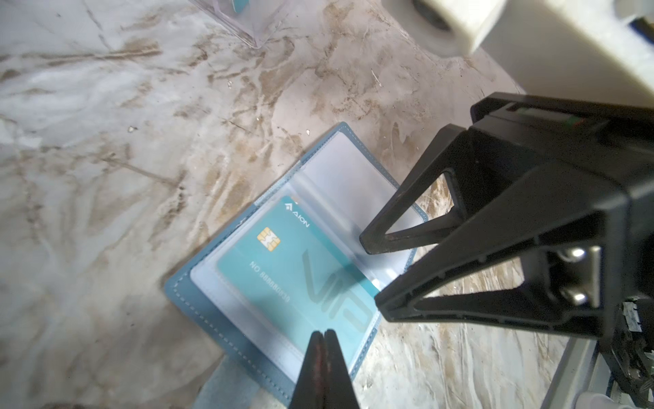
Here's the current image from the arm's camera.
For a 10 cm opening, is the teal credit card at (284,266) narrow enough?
Yes

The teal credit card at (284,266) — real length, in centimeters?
9

